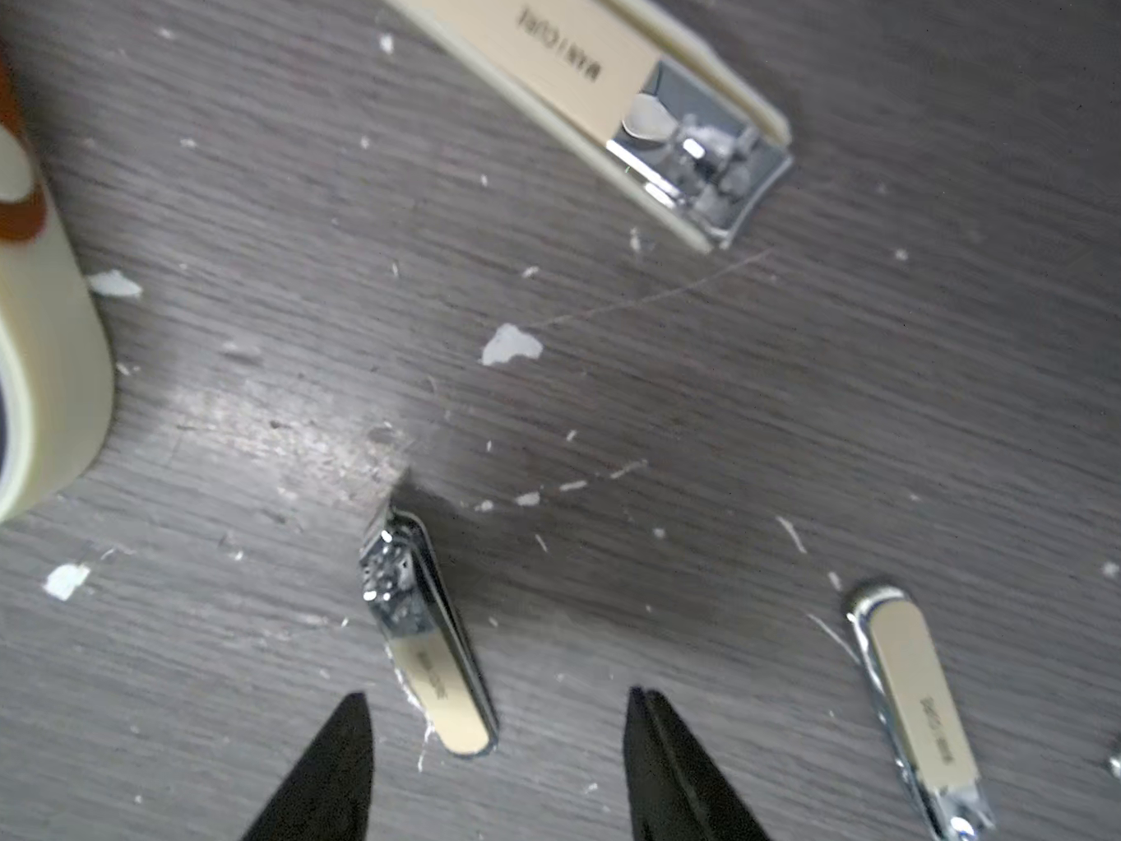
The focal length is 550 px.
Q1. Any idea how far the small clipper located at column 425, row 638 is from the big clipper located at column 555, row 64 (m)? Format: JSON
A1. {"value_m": 0.100}

